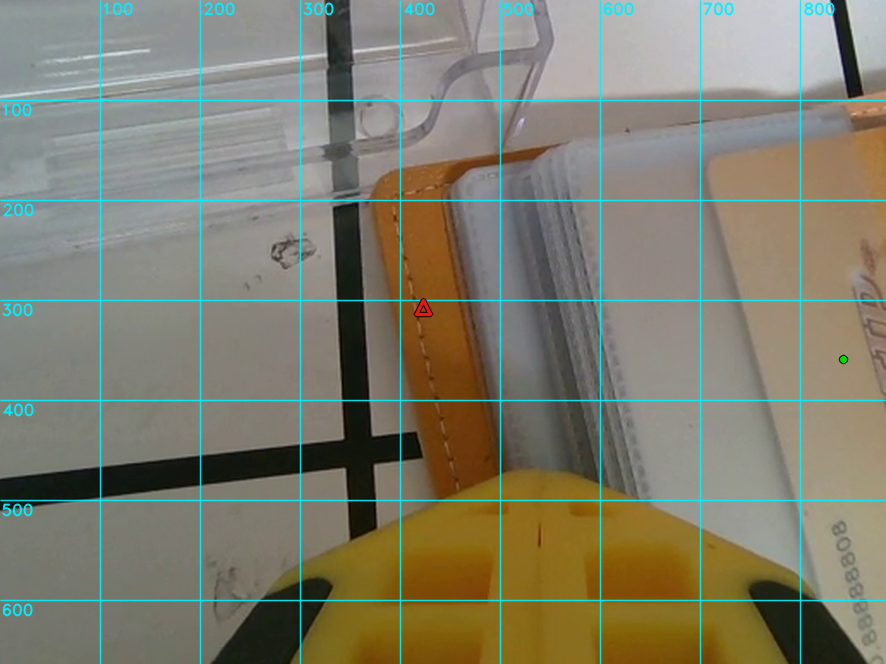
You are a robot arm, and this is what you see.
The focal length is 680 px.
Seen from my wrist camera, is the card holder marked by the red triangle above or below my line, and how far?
Up: 2.1 centimeters
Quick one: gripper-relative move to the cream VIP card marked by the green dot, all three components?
Right: 4.7 centimeters, up: 1.2 centimeters and forward: 1.8 centimeters
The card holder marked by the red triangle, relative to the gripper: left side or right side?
Left
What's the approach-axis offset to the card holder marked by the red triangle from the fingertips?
About 1.8 centimeters
